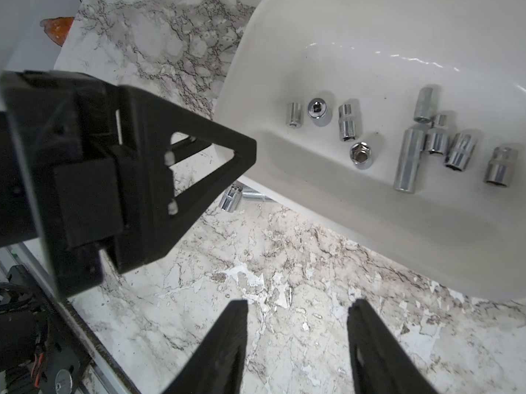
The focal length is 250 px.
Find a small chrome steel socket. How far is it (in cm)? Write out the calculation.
Pixel: (501, 164)
Edge pixels: (496, 185), (506, 146)
Size in pixels = √((506 - 496)² + (185 - 146)²) = 40 px
Actual size ≈ 2.8 cm
Distance = focal length · actual size / size in pixels = 250 · 2.8 / 40 = 17.5 cm
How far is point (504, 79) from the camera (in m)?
0.19
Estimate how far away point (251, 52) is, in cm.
21.2
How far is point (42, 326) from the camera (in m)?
0.32
